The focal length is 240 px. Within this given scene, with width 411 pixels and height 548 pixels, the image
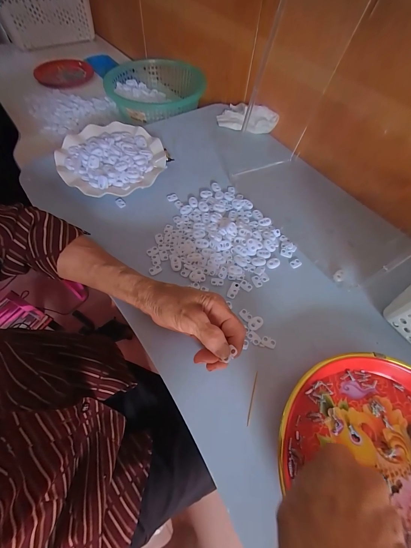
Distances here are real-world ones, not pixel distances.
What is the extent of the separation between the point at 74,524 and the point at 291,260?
0.444 meters

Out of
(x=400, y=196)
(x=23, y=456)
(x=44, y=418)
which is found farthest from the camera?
(x=400, y=196)

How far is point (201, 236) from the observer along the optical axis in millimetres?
387

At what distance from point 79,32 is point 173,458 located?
1.417m

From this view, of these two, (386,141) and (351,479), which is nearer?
(351,479)

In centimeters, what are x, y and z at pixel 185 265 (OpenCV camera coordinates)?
(-3.0, -1.2, 36.3)

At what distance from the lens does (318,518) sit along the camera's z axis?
0.151 m

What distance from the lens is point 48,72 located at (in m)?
0.784

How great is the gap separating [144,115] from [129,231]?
35.7cm

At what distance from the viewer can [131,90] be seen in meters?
0.671

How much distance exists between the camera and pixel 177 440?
1.230 feet

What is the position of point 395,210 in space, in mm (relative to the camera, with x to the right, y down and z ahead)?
(333, -111, 429)

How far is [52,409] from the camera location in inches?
11.01

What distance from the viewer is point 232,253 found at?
0.378m

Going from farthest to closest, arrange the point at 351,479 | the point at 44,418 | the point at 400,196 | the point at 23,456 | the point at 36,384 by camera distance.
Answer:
1. the point at 400,196
2. the point at 36,384
3. the point at 44,418
4. the point at 23,456
5. the point at 351,479

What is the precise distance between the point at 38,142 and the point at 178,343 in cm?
62.4

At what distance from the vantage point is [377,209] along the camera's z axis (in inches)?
17.71

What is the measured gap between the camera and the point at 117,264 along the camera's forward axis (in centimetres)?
29.9

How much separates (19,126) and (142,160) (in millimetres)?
468

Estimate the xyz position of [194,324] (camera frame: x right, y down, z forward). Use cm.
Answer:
(-1.1, 5.1, 24.4)

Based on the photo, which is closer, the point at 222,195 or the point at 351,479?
the point at 351,479

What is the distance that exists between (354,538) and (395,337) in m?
0.256

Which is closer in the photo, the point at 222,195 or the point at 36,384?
the point at 36,384
